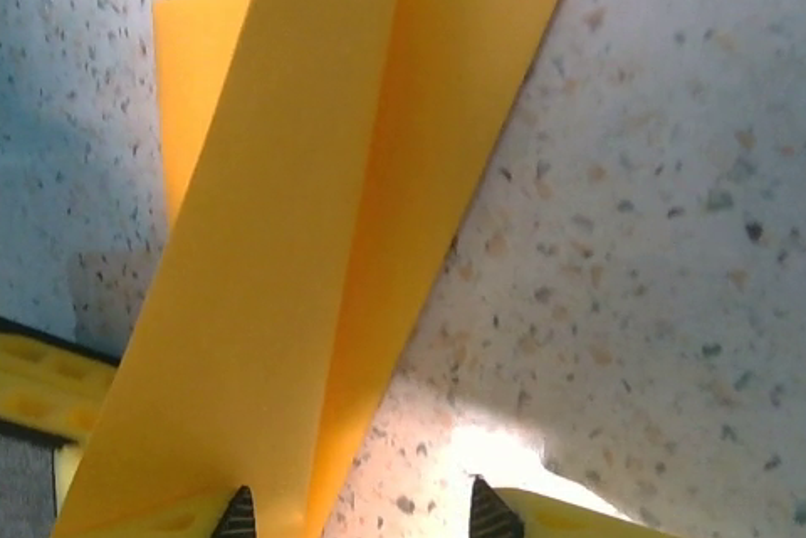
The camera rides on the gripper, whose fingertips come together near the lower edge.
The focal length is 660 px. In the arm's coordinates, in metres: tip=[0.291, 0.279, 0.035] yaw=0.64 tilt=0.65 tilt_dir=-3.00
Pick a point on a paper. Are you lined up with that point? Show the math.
Paper: at (334, 96)
Going straight down, the gripper lands at: (443, 454)
Offset right in the picture ≈ -0.004 m
Offset up in the picture ≈ 0.058 m
Picture right, in the arm's axes = (cos(yaw), sin(yaw)) = (cos(0.64), sin(0.64)) = (0.802, 0.597)
Picture up, in the arm's axes = (-sin(yaw), cos(yaw)) = (-0.597, 0.802)
Move = offset right × picture right + offset up × picture up = -0.004 × (0.802, 0.597) + 0.058 × (-0.597, 0.802) = (-0.038, 0.044) m
Target = tip + move = (0.291, 0.279) + (-0.038, 0.044) = (0.253, 0.323) m
Distance to move = √((-0.038)² + 0.044²) = 0.058 m
Lined up (within 0.02 m)? 0.058 ≥ 0.02, so no
